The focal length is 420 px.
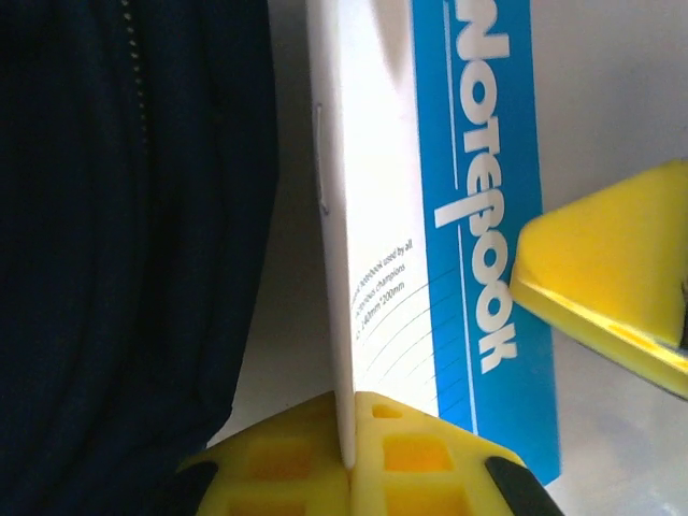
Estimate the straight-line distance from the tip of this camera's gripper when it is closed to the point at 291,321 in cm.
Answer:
3.6

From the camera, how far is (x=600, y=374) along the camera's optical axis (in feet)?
0.574

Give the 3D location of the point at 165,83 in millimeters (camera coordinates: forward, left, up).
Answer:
(93, 40, 39)

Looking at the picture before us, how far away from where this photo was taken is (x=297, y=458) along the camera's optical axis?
6.7cm

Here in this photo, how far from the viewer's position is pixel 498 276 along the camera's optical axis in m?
0.146

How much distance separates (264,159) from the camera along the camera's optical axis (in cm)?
10.8

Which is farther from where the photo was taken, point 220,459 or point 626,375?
point 626,375

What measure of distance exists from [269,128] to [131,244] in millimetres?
44

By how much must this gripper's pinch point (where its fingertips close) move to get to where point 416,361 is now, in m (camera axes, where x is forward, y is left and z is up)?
(0.040, -0.021, 0.002)

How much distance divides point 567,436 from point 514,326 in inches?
2.45

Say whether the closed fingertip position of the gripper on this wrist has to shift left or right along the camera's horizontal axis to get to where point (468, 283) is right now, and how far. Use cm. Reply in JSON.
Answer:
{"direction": "right", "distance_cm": 4.0}

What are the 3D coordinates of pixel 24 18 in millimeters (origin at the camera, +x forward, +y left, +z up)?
(78, 60, 44)

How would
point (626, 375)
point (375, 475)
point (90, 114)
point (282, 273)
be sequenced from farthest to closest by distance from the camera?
point (626, 375), point (282, 273), point (90, 114), point (375, 475)

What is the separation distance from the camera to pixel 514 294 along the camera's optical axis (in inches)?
5.70

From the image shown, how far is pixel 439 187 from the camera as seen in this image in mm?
129

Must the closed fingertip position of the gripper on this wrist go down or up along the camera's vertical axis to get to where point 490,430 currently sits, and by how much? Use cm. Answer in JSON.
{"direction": "down", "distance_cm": 2.9}

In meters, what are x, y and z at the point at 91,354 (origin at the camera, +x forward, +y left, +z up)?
(0.084, 0.051, -0.019)

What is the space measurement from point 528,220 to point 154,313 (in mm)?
124

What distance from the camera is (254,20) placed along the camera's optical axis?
102 millimetres

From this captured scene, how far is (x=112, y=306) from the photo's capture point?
86 millimetres

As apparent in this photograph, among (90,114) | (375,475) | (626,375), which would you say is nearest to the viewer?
(375,475)

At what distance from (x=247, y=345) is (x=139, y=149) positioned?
0.188ft

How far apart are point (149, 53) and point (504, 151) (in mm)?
108

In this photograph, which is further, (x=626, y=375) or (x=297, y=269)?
(x=626, y=375)

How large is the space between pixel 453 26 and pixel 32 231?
119mm

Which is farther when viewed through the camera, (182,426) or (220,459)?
(182,426)

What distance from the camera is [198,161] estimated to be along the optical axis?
9.7cm
